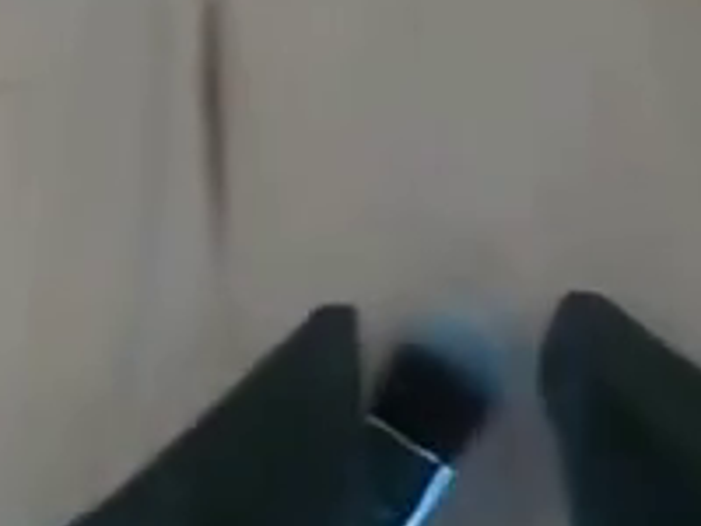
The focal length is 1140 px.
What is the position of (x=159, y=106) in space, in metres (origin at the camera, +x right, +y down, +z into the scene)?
(-0.018, -0.015, 0.105)

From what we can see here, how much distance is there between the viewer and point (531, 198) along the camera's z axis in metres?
0.100

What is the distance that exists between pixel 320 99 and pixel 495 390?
1.19 inches

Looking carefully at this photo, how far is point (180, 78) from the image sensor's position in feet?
0.346

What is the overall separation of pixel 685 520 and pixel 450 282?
0.031 metres

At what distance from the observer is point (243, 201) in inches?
4.07

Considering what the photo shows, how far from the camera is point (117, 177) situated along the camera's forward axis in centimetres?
10.6

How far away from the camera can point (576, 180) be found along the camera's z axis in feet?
0.325

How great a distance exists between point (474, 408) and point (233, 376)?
22 millimetres

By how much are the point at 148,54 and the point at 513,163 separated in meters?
0.035

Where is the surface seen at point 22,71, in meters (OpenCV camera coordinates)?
(-0.031, -0.018, 0.109)

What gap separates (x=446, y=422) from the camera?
0.325ft

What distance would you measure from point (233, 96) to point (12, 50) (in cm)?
2.3

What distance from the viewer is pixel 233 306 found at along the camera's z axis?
0.103 m

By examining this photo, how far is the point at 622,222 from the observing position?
9.8 centimetres

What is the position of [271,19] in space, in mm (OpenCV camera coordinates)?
(-7, -23, 105)

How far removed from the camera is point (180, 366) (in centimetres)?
10.4
